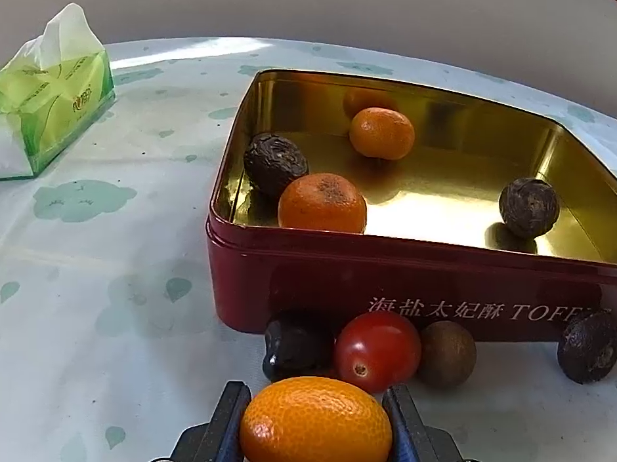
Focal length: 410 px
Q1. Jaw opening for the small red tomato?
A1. Approximately 30 millimetres

